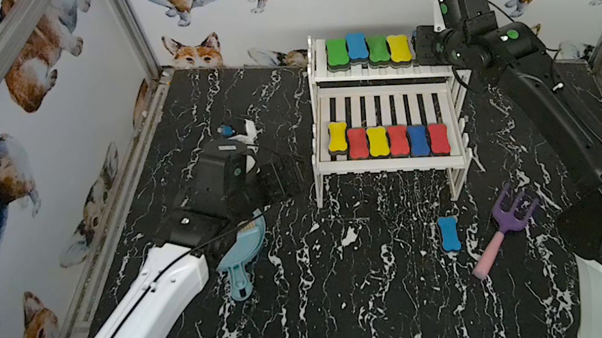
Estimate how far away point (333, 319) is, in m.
0.836
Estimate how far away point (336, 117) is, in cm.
97.3
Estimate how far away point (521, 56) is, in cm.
60.2
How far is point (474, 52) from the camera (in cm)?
61.9
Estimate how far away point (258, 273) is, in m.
0.889
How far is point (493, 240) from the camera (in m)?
0.917
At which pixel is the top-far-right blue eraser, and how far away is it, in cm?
(450, 241), 91.8 cm
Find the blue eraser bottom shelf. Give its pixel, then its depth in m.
(419, 146), 0.896 m
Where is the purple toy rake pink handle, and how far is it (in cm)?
(515, 217), 95.9 cm
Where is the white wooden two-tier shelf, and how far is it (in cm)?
(373, 111), 97.8 cm
